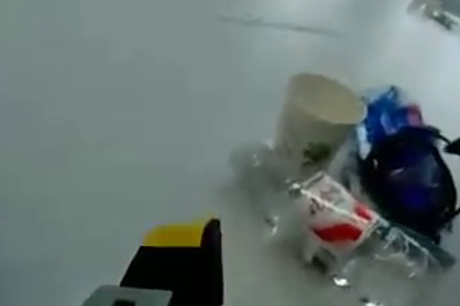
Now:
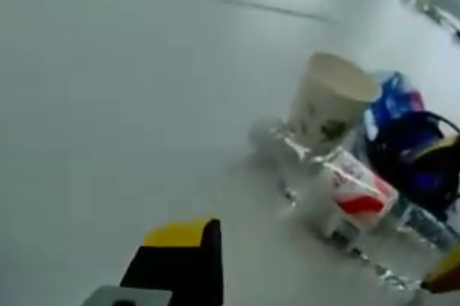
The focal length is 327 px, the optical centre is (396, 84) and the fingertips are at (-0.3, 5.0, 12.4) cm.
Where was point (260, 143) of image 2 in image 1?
[242, 168]
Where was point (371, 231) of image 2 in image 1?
[351, 256]
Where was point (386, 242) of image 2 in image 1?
[369, 267]
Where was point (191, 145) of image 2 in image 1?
[177, 167]
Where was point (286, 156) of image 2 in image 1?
[266, 182]
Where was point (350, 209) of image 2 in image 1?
[326, 237]
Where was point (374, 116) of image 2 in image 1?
[368, 132]
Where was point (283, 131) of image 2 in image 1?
[264, 157]
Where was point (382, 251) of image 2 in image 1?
[364, 276]
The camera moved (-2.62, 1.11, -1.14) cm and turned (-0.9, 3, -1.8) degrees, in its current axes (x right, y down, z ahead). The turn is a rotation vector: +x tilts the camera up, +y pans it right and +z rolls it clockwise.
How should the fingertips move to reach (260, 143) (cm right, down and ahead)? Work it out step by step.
Same point in image 1: (242, 168)
Lens distortion: too large to triangulate
Depth by eye ≈ 22.3 cm
Right of the camera ≈ -10.0 cm
Down from the camera ≈ 4.4 cm
Offset = (right, down, depth) - fingertips = (-10.0, 4.4, 22.3) - (-0.3, 5.0, 12.4) = (-9.7, -0.6, 9.9) cm
Would closing now pinch that exact spot? no
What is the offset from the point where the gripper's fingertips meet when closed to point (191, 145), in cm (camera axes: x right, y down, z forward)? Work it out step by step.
Same point in image 1: (177, 167)
Lens distortion: too large to triangulate
Depth by eye ≈ 20.9 cm
Right of the camera ≈ -15.5 cm
Down from the camera ≈ 4.6 cm
Offset = (right, down, depth) - fingertips = (-15.5, 4.6, 20.9) - (-0.3, 5.0, 12.4) = (-15.2, -0.4, 8.5) cm
Would closing now pinch that exact spot? no
